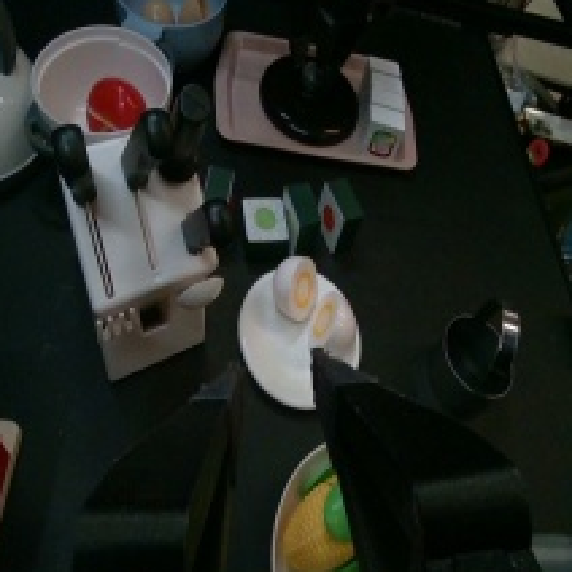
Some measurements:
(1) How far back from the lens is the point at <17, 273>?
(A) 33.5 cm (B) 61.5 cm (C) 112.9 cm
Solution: (A) 33.5 cm
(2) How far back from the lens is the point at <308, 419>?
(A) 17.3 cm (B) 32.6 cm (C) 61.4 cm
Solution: (B) 32.6 cm
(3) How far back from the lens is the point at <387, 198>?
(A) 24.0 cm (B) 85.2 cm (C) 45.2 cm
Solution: (C) 45.2 cm
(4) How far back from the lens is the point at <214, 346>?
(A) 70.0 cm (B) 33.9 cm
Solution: (B) 33.9 cm
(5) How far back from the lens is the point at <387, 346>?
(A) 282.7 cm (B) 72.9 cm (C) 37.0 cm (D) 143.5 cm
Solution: (C) 37.0 cm
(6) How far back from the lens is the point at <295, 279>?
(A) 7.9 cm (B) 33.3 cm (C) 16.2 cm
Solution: (B) 33.3 cm
